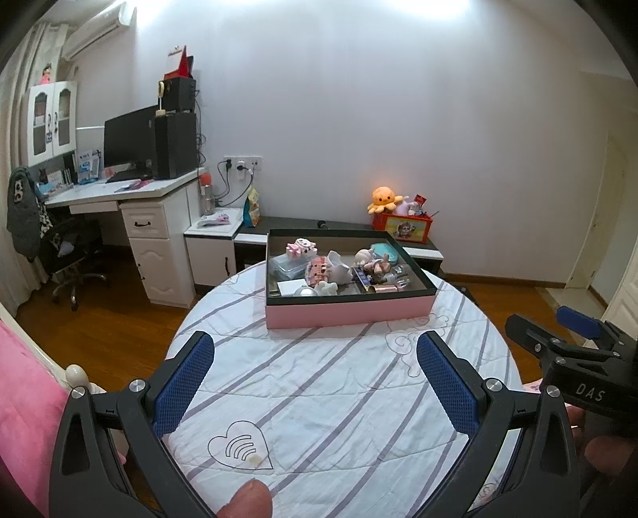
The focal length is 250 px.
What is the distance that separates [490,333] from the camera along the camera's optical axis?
0.349m

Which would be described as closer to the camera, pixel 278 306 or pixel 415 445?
pixel 415 445

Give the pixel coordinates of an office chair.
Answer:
[68, 255]

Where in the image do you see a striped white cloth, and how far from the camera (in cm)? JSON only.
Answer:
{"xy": [327, 383], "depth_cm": 27.9}

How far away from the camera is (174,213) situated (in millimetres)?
1092

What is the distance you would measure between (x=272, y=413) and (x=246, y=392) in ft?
0.136

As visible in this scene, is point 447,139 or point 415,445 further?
point 447,139

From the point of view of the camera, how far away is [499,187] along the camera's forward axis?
1.363 m

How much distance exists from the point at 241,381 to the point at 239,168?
4.521 ft

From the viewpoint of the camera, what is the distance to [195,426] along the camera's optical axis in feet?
0.662

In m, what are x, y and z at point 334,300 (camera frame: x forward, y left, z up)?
(0.343, -0.030, -0.054)

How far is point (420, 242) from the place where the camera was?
1382 millimetres

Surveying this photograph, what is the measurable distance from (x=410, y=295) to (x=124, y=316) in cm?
155.3

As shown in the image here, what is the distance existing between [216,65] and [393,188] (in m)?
1.369

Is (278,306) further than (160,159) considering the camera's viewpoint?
No

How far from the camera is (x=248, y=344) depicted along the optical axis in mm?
320

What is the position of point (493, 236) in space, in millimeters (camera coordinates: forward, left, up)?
(1561, -1429, 203)

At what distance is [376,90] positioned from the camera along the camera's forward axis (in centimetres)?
113.6

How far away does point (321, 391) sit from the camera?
10.55 inches
